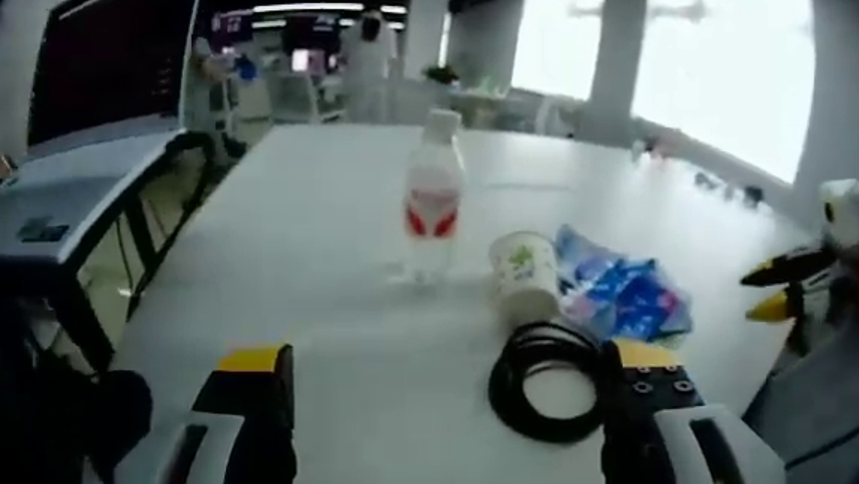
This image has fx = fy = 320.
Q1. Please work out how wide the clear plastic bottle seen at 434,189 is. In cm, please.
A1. I'd say 5.0 cm.

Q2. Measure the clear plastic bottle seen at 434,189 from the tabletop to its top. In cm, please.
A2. It's 16.9 cm tall.

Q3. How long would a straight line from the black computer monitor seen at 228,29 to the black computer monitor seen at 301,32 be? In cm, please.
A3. Looks like 83.4 cm.

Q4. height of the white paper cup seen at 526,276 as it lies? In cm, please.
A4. Its top is 6.3 cm up.

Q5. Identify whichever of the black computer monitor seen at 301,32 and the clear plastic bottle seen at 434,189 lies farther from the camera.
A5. the black computer monitor

